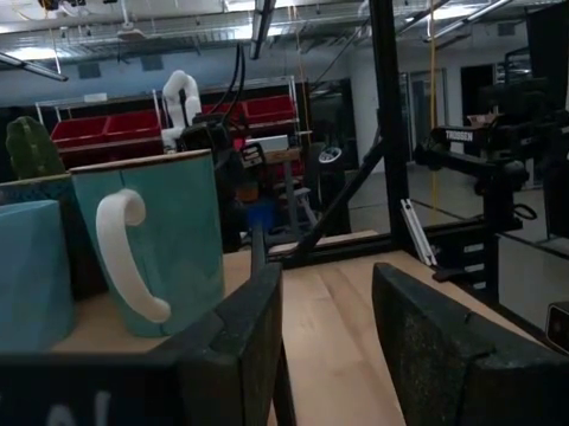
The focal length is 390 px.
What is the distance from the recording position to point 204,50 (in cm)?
455.5

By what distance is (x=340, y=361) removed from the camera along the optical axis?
1.467 ft

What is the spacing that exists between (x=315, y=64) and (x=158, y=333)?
15.606 ft

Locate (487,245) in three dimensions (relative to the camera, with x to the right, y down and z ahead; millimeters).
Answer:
(440, 71, 809)

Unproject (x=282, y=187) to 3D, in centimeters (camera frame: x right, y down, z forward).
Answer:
(-1.1, -19.0, 289.4)

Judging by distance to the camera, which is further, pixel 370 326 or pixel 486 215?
pixel 486 215

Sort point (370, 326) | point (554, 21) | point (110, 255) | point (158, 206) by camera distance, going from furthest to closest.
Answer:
point (554, 21)
point (370, 326)
point (158, 206)
point (110, 255)

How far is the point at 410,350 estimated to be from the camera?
0.08 metres

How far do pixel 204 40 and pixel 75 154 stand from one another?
2128 millimetres

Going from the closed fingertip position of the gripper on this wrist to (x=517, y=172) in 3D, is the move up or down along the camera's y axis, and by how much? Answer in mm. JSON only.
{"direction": "up", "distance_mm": 100}

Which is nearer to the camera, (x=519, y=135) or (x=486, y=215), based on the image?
(x=519, y=135)

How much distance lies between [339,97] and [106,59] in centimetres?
266.5

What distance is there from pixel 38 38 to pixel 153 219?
490.2 centimetres

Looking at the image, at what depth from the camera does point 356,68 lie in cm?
464.2

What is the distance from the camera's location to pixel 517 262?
9.152 feet

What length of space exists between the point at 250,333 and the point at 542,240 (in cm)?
368.0

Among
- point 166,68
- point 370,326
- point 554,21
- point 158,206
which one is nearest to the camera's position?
point 158,206

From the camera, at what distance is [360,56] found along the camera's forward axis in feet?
15.26

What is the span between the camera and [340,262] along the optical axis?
77.5 cm

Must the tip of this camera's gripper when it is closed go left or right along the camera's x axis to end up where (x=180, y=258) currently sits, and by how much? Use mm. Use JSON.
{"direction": "left", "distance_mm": 82}

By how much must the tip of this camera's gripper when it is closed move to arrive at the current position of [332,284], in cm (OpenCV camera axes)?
(7.1, 10.6, 56.4)

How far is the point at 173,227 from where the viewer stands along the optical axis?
0.812 feet

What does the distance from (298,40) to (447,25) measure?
1.87 m

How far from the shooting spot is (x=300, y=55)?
4.59 metres

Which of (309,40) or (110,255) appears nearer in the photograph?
(110,255)

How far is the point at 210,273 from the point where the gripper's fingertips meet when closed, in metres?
0.18

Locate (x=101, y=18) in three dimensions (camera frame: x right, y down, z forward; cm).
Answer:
(-183.0, -195.1, 390.0)
